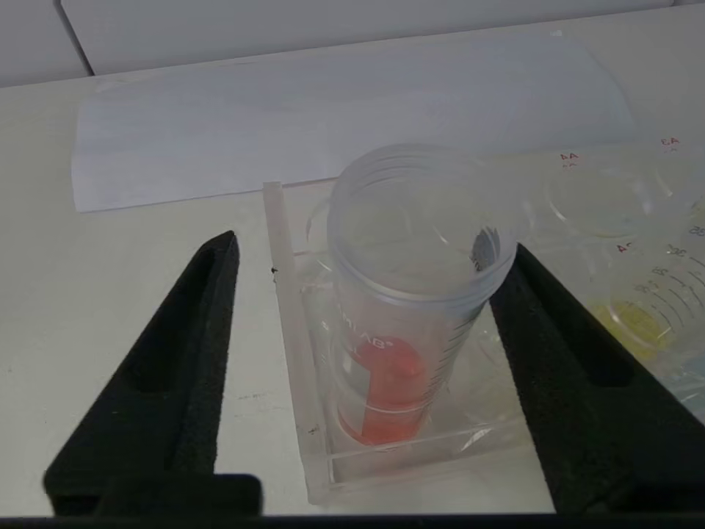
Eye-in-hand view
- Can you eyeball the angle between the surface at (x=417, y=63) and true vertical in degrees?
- 89 degrees.
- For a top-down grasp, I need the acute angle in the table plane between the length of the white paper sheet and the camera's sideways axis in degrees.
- 11 degrees.
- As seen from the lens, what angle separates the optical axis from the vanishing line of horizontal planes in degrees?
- 58 degrees.
